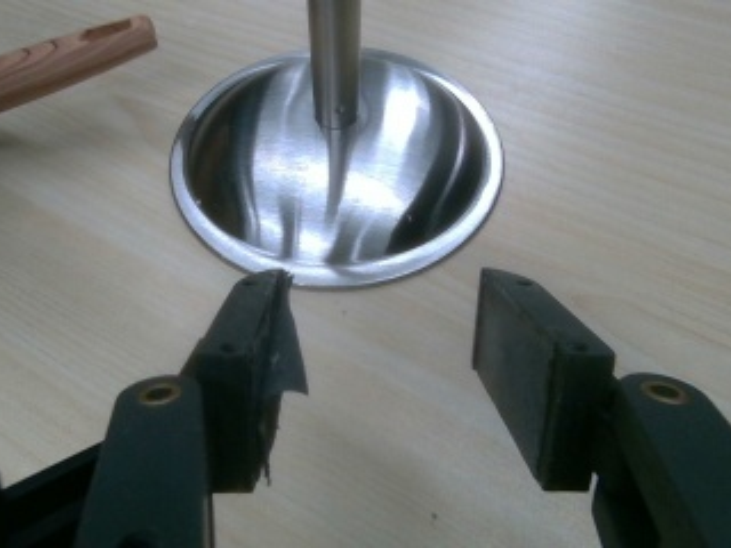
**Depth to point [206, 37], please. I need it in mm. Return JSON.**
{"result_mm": 270}

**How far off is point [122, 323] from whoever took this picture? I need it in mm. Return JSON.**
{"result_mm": 180}

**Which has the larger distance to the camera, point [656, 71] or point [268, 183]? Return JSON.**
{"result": "point [656, 71]"}

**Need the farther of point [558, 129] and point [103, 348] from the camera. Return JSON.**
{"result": "point [558, 129]"}

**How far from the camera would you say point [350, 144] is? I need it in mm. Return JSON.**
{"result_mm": 217}

